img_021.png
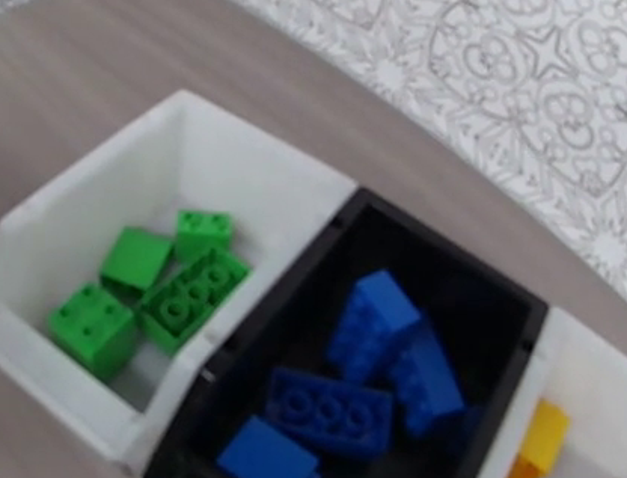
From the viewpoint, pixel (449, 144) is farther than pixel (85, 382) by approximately 28 cm.
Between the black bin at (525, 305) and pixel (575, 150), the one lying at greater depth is pixel (575, 150).
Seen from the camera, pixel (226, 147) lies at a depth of 36 cm.
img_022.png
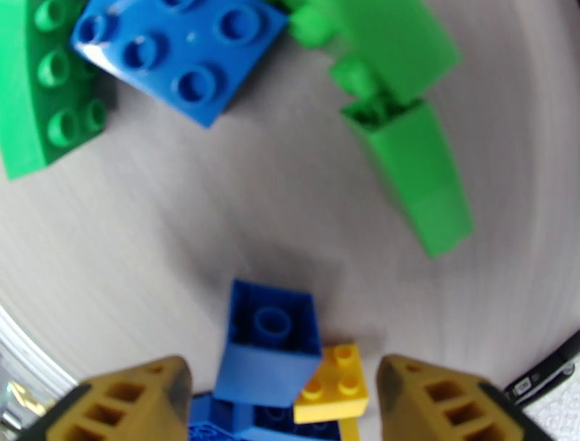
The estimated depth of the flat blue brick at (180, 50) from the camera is 6 cm.
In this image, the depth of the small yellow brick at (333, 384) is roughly 12 cm.
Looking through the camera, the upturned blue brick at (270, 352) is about 9 cm away.
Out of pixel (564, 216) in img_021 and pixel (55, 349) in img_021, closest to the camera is pixel (55, 349) in img_021.
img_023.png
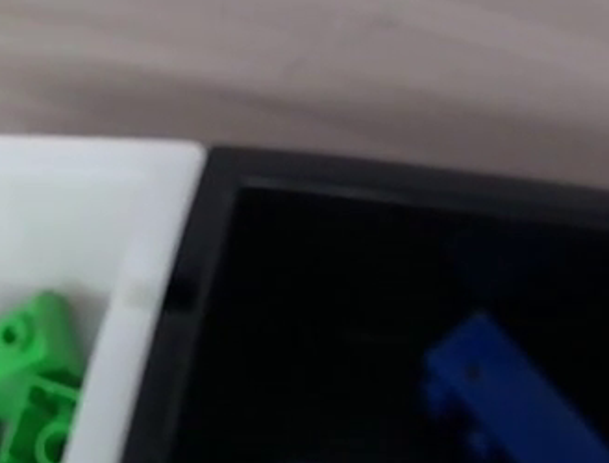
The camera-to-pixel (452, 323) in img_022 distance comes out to 14 cm.
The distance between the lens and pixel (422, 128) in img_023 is 25 cm.
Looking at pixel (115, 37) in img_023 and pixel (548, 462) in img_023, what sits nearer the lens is pixel (548, 462) in img_023.
